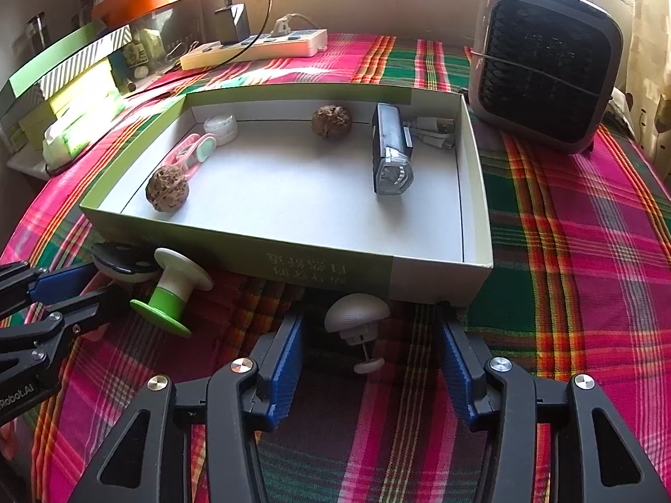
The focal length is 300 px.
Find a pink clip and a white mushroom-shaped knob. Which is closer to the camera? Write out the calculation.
Pink clip: pixel (194, 150), depth ~ 18.6 cm
White mushroom-shaped knob: pixel (354, 315), depth ~ 10.5 cm
Depths: 10.5 < 18.6
Closer: white mushroom-shaped knob
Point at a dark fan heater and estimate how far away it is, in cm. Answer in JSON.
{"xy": [547, 50], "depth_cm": 15.2}
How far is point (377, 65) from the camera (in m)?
0.322
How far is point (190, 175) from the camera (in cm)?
18.6
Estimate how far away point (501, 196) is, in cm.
17.6
